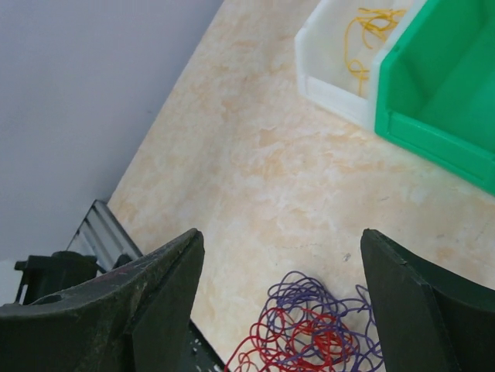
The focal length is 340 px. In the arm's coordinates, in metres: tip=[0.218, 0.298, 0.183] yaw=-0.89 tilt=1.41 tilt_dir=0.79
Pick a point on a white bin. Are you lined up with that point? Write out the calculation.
White bin: pixel (327, 84)
Where the gripper would land if lowered straight down: (406, 296)
Error right in the image ~ -0.029 m
Error up in the image ~ 0.205 m
Image right, in the arm's axes = (cos(yaw), sin(yaw)) = (cos(-0.89), sin(-0.89)) = (0.629, -0.777)
Image up, in the arm's axes = (-sin(yaw), cos(yaw)) = (0.777, 0.629)
Move = error right * image right + error up * image up = -0.029 * (0.629, -0.777) + 0.205 * (0.777, 0.629) = (0.141, 0.151) m
New position = tip + move = (0.218, 0.298) + (0.141, 0.151) = (0.359, 0.449) m
Distance to move = sqrt(0.141**2 + 0.151**2) = 0.207 m
Lined up (within 0.02 m)? 0.207 >= 0.02, so no
